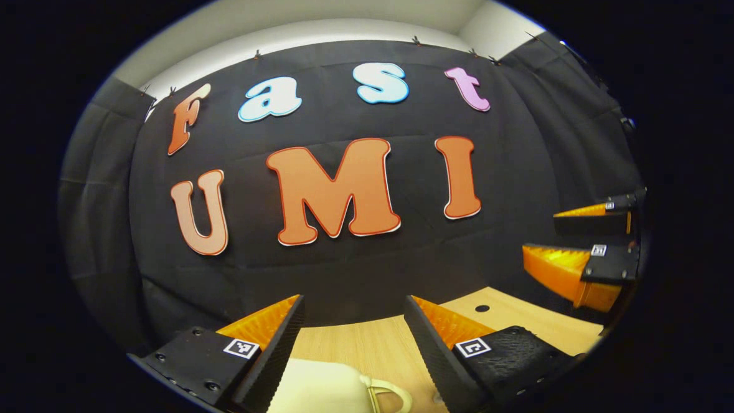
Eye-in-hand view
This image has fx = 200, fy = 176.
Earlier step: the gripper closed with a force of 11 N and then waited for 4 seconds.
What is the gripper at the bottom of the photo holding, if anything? Nothing, its jaws are open
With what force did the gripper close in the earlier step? 11 N
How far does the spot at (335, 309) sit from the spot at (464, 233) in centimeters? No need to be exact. 55 centimetres
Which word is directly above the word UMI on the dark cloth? The word "Fast" is above the word UMI.
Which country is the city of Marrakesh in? Marrakesh is in Morocco.
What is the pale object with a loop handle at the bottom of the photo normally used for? Holding or pouring drinks
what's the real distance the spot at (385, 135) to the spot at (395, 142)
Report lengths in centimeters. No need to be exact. 4 centimetres
